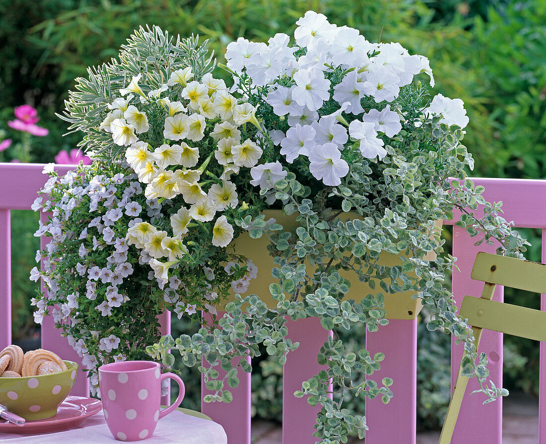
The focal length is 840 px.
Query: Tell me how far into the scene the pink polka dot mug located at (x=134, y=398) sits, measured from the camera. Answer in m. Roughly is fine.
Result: 1.14
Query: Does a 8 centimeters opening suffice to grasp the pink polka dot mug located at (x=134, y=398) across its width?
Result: no
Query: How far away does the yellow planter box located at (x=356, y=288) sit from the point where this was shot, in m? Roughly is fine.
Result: 1.31
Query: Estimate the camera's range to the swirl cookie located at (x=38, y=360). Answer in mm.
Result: 1231
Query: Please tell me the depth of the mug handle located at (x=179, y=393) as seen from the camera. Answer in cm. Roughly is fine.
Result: 121
